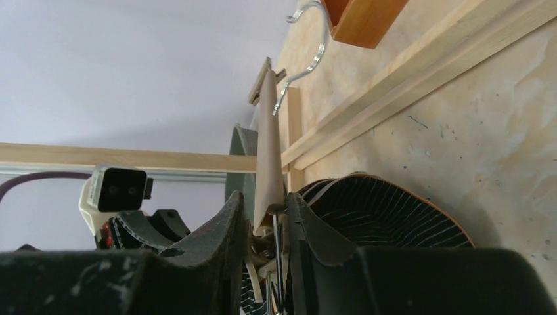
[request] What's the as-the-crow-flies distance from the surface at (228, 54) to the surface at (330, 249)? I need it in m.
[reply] 0.590 m.
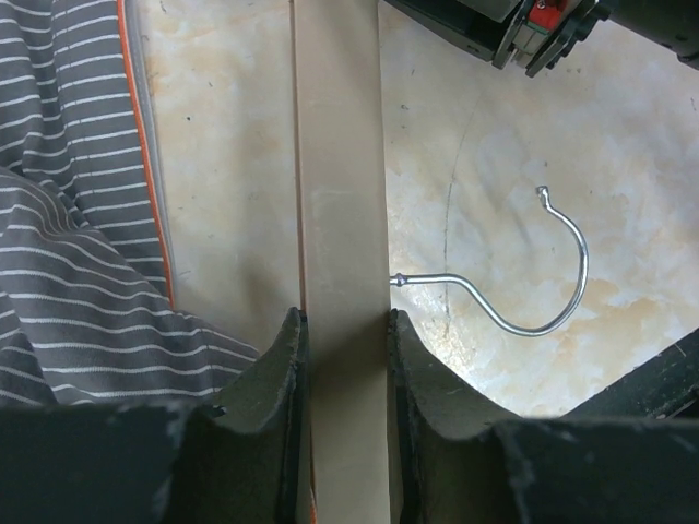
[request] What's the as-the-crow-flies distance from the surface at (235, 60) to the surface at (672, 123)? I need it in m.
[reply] 0.215 m.
